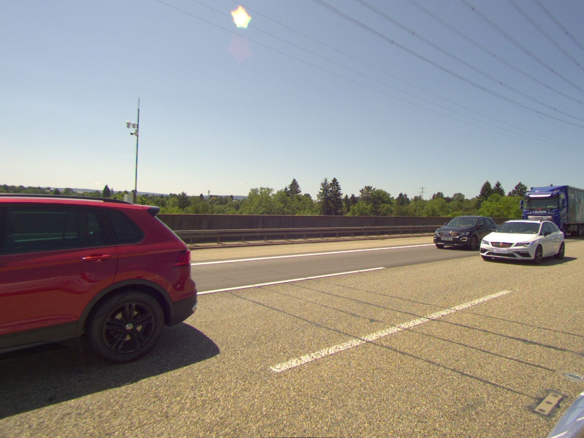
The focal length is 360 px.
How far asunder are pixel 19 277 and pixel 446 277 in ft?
27.4

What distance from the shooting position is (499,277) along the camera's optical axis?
891cm

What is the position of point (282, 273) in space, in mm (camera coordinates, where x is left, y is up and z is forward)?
(226, -1315, 9062)

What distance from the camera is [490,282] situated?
8143 millimetres

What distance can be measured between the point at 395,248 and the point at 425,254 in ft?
8.17

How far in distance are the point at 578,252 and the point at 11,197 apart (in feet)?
61.8

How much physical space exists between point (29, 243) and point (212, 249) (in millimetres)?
12512

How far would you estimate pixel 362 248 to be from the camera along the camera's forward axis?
16.1 m

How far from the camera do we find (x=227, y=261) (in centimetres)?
1193

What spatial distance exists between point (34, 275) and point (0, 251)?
1.03 feet

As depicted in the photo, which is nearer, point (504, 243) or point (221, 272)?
point (221, 272)

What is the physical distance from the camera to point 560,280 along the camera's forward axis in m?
8.39

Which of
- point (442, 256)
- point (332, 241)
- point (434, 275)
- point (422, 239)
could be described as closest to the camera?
point (434, 275)

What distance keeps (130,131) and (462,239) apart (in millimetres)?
14860

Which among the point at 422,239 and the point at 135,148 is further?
the point at 422,239

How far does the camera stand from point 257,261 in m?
11.6

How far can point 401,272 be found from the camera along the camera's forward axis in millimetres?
9469

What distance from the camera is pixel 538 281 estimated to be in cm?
822

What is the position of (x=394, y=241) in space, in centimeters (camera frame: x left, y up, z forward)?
(-601, -124, 2110)

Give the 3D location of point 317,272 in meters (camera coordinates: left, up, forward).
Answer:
(-0.67, -1.32, 9.42)

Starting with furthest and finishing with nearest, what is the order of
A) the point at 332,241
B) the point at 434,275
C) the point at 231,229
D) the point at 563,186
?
the point at 563,186 → the point at 332,241 → the point at 231,229 → the point at 434,275

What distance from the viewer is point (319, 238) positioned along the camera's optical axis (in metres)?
20.5

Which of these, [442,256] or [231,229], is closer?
[442,256]
